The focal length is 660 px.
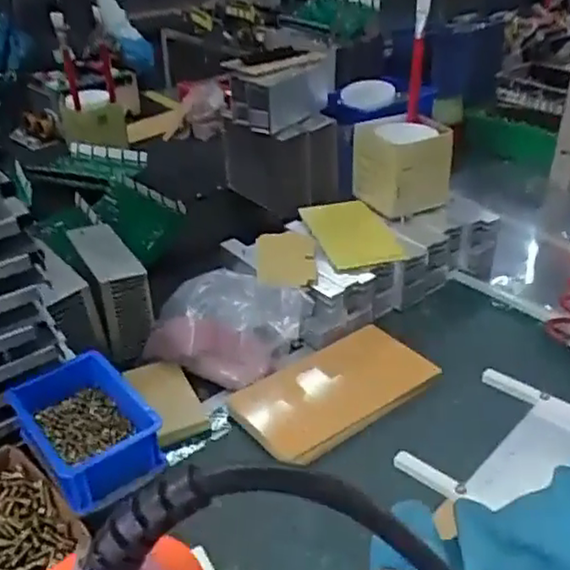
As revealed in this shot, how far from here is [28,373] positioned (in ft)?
2.109

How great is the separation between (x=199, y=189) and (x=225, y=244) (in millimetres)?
393

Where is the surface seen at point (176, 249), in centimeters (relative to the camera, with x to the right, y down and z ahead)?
(-17.1, -5.6, 102.6)

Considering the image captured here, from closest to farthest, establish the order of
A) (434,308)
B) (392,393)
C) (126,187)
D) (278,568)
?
(278,568), (392,393), (434,308), (126,187)

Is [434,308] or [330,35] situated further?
[330,35]

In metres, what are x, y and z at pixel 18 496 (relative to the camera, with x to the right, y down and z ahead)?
(-0.249, 0.197, 0.608)

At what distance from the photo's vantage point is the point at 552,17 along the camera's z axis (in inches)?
72.52

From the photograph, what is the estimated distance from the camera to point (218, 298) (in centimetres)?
80.5

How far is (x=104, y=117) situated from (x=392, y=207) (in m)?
0.693

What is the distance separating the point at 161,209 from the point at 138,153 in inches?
10.73

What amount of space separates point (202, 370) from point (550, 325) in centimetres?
45.4

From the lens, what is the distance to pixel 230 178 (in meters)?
1.262

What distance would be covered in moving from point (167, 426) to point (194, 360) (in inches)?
3.44

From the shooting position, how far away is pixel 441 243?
2.998ft

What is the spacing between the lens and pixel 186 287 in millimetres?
808

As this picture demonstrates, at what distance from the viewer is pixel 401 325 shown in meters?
0.851

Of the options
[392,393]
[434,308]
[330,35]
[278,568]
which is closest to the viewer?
[278,568]

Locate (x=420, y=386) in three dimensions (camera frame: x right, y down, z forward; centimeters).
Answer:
(15.6, 11.6, 75.8)

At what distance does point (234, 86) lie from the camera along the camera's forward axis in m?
1.105

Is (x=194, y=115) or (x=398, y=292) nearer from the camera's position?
(x=398, y=292)

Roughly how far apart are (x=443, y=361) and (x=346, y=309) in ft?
0.452

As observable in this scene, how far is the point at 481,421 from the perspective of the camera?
2.350 feet

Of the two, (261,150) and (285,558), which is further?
(261,150)
